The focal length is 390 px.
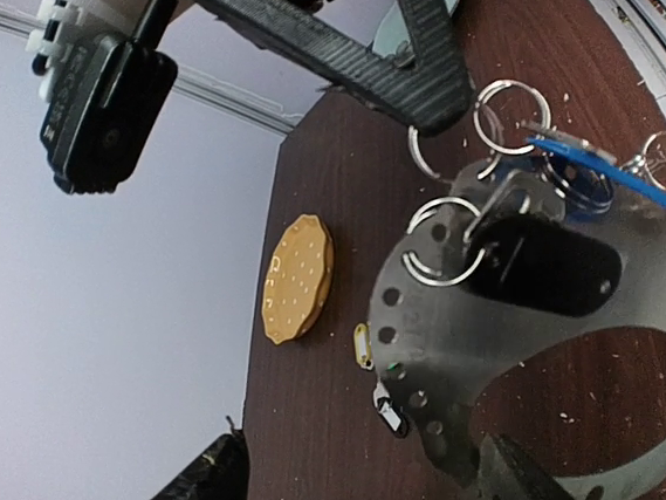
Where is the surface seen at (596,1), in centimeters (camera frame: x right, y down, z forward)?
(23.7, -23.1, 25.5)

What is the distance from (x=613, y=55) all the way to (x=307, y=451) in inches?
20.89

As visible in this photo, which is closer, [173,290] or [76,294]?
[76,294]

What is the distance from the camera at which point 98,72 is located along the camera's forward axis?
0.09 meters

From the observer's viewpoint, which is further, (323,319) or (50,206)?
(50,206)

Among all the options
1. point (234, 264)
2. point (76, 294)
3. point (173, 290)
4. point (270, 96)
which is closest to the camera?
point (76, 294)

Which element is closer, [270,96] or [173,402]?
[173,402]

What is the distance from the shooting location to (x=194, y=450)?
588 mm

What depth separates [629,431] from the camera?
0.17 meters

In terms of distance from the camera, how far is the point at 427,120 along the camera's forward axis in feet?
0.28

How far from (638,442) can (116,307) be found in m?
0.71

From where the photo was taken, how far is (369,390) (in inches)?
15.15

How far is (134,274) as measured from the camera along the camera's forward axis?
0.64 metres

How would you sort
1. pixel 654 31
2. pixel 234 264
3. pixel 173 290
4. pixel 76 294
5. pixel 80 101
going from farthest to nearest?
pixel 234 264 → pixel 173 290 → pixel 76 294 → pixel 654 31 → pixel 80 101

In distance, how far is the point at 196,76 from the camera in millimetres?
811

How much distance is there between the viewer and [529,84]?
0.31 m

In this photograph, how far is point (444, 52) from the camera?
8.1cm

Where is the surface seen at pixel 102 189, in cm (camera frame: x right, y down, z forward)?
(-8.2, -2.1, 12.2)

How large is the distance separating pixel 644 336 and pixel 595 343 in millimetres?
34

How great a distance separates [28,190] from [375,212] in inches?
24.55

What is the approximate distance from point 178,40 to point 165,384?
68.5 centimetres

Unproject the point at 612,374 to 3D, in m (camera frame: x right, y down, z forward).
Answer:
(0.169, 0.076, 0.189)

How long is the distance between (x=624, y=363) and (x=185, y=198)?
756 mm
